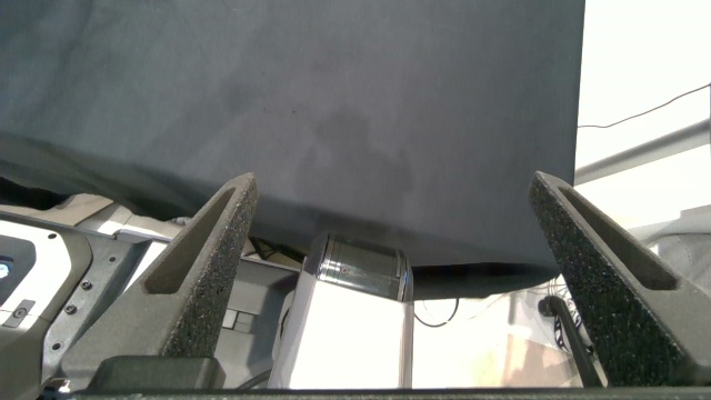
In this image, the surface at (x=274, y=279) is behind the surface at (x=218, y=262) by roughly 30.5 centimeters.
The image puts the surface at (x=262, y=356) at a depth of 35.8 centimeters.
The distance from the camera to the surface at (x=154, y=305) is 7.4 centimeters.
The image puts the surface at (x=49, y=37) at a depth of 38.7 centimeters.
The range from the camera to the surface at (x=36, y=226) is 38.5 centimeters.
